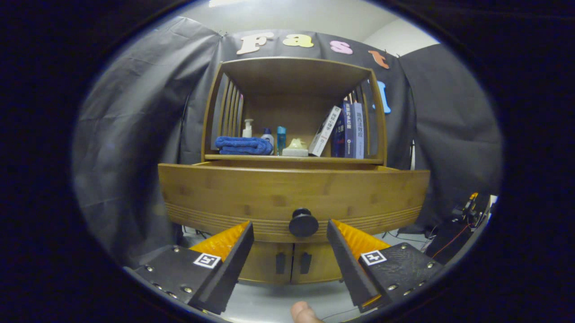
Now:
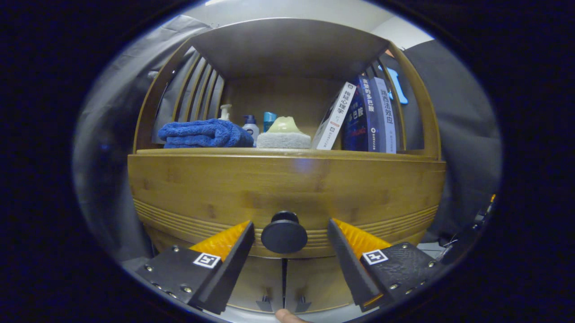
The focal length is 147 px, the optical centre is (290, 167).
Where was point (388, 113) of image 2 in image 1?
[360, 130]
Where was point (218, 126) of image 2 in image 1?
[259, 142]
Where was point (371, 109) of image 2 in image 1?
[348, 127]
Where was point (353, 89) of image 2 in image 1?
[338, 111]
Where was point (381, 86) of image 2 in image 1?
[357, 109]
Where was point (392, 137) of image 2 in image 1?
[361, 146]
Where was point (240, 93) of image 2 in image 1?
[256, 108]
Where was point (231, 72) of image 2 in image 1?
[249, 91]
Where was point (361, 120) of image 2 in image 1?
[342, 134]
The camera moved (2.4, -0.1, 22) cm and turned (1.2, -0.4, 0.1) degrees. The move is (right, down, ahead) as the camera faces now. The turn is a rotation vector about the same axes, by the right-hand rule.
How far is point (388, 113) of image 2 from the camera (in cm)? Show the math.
Same point in image 1: (360, 130)
Lens distortion: too large to triangulate
Depth by eye ≈ 28.0 cm
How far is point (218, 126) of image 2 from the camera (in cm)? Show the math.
Same point in image 1: (259, 142)
Lens distortion: too large to triangulate
Depth by eye ≈ 20.7 cm
